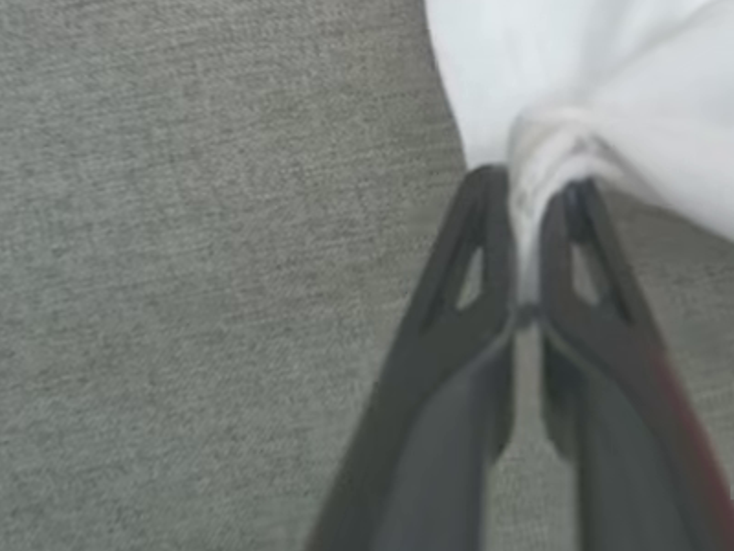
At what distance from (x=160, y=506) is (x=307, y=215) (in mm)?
57

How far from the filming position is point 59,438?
0.168m

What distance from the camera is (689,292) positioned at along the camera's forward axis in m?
0.171

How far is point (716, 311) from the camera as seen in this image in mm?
172

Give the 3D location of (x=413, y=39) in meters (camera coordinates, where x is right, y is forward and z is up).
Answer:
(0.009, 0.164, 0.044)

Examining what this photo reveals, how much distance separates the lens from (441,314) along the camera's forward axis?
3.35 inches

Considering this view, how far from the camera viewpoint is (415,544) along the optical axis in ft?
0.217

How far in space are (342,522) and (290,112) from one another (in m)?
0.108

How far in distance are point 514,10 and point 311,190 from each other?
50 mm

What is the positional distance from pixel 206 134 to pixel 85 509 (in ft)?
0.224

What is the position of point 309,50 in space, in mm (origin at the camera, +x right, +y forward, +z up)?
(-11, 164, 41)

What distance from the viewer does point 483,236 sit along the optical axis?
3.68 inches

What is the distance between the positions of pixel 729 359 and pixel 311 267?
0.274ft

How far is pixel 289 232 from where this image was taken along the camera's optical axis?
0.166m

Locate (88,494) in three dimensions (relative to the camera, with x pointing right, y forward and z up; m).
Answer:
(-0.047, 0.170, -0.037)

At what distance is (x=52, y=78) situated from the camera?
163 mm

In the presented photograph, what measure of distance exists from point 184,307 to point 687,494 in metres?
0.116

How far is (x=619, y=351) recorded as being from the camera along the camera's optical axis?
2.99 inches
